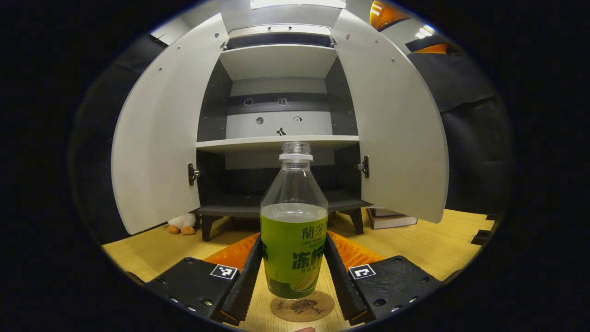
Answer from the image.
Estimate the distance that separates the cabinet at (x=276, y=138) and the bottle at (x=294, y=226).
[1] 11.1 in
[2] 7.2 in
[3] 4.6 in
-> 1
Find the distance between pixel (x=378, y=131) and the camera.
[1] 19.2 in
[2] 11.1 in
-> 2
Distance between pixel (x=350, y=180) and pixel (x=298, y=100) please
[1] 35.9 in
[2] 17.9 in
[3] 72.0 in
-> 2
